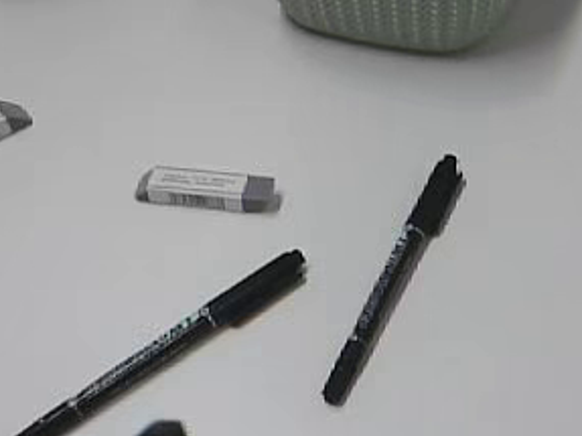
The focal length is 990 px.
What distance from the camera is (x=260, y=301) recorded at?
1.384 ft

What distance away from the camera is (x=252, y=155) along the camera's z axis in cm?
48.6

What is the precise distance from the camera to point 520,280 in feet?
1.369

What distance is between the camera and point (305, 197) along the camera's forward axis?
18.26 inches

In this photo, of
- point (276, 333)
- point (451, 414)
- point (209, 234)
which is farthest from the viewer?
point (209, 234)

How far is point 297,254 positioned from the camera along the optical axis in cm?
43.0

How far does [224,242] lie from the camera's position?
45.1 centimetres

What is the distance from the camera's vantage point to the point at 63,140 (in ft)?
1.661

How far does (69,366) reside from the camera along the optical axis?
1.368 ft

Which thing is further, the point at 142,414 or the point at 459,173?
the point at 459,173

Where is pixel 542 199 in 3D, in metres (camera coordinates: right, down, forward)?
(0.114, -0.009, 0.446)

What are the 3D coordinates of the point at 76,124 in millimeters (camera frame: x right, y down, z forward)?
(-104, -45, 513)

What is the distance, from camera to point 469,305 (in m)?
0.412

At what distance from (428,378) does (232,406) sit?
0.078 metres

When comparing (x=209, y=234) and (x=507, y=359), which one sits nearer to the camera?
(x=507, y=359)

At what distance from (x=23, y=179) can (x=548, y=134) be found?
0.249 m

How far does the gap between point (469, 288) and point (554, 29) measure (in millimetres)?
180

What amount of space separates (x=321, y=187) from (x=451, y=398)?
129 millimetres

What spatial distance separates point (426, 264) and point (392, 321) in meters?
0.033

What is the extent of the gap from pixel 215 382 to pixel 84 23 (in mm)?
248

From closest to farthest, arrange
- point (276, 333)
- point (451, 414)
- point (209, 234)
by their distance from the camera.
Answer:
point (451, 414), point (276, 333), point (209, 234)

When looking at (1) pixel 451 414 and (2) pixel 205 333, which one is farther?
(2) pixel 205 333

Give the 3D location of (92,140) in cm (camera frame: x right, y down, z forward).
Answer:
(-9.4, -3.6, 50.4)
